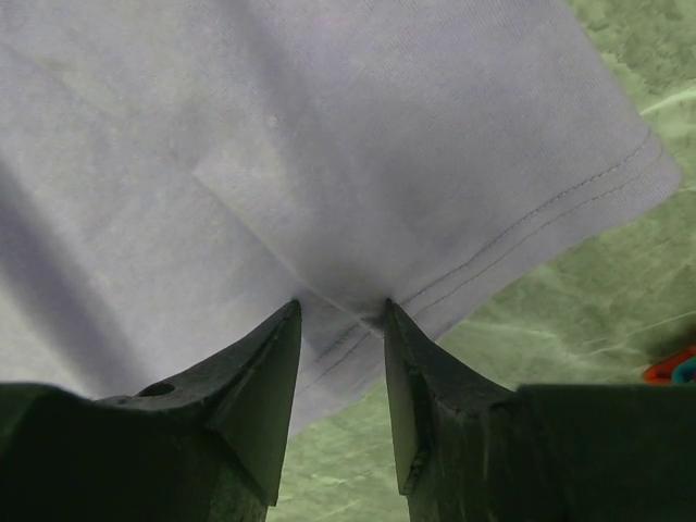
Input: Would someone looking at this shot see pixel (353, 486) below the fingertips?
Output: yes
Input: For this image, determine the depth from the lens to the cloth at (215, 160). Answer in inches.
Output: 4.6
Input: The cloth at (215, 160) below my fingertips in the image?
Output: no
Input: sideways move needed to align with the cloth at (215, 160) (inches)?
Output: left by 1.3
